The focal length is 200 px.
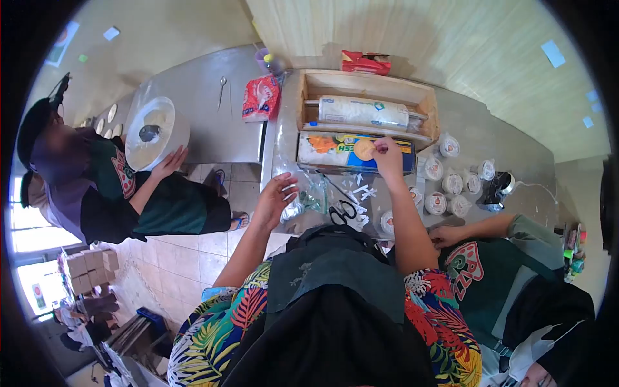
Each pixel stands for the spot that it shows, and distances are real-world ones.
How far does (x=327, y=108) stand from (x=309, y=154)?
0.141 metres

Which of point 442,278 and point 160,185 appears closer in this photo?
point 442,278

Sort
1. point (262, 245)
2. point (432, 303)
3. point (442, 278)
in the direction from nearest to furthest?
1. point (432, 303)
2. point (442, 278)
3. point (262, 245)

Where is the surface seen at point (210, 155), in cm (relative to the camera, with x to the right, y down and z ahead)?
(-42.3, -19.9, 72.4)

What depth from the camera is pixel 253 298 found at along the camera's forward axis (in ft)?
0.740

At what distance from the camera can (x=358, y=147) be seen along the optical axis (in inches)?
19.74

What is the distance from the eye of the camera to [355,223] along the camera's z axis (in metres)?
0.593

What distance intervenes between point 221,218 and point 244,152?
64.2 centimetres

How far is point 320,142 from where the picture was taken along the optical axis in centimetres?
51.7

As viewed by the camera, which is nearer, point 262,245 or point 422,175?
point 262,245

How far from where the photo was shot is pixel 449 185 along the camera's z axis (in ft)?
1.745

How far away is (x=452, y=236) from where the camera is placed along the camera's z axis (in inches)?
18.52

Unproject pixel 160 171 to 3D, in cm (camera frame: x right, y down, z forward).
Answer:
(-48.1, -10.3, 48.1)

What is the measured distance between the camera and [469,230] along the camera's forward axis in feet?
1.466

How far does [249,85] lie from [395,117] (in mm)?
521

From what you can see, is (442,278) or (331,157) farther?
(331,157)

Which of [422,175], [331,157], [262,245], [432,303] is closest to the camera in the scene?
[432,303]

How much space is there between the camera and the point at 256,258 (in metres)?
0.407

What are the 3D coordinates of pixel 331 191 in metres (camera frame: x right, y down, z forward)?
(0.056, -0.038, 0.612)

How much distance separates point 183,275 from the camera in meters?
1.440

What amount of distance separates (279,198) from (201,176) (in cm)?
128.5

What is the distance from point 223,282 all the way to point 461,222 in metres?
0.859

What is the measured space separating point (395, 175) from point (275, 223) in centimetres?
29.2
